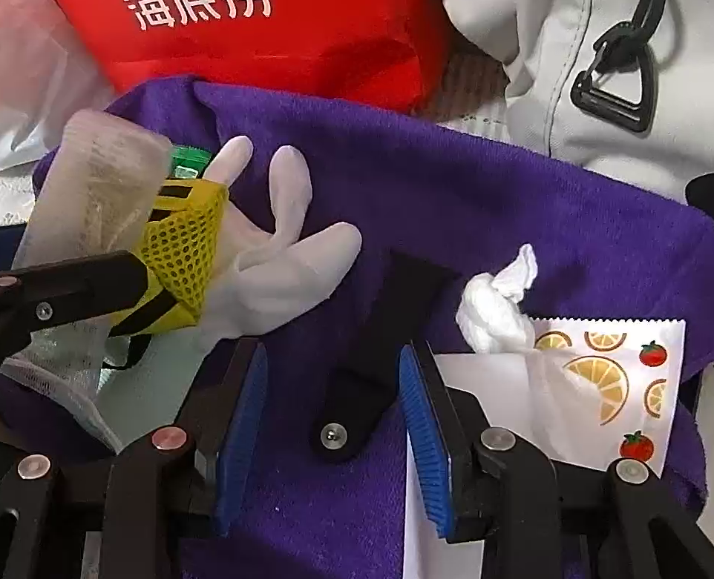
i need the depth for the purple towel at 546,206 181 mm, roughly.
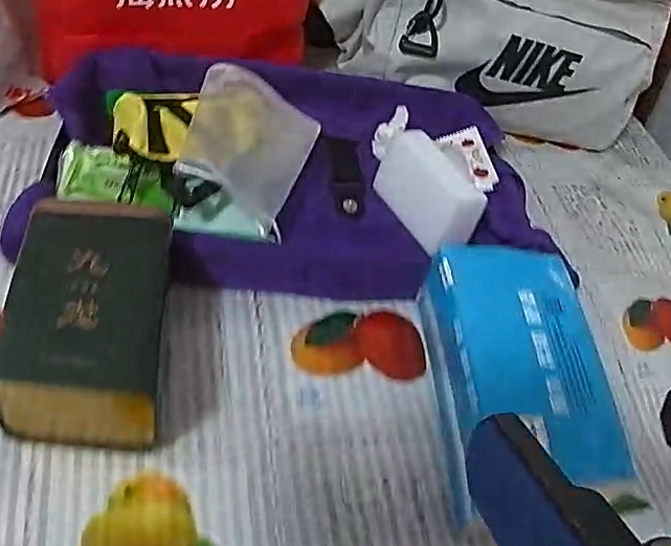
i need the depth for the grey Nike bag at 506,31 509 mm, roughly.
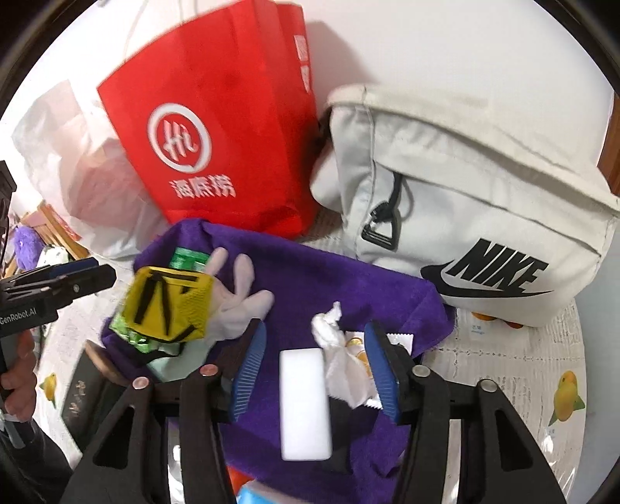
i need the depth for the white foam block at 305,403 137 mm, roughly.
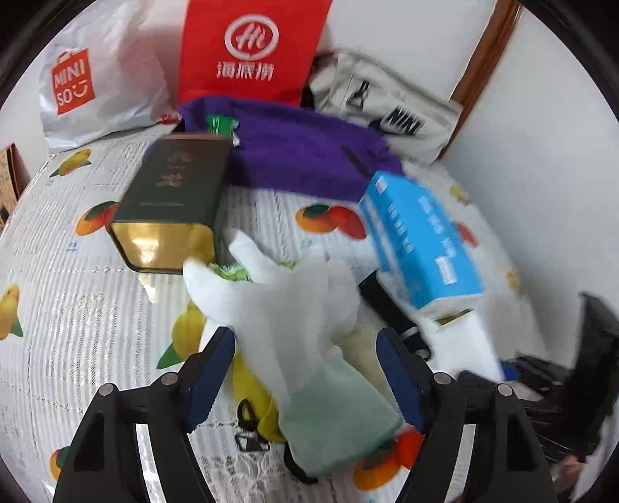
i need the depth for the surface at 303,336 129 mm, roughly.
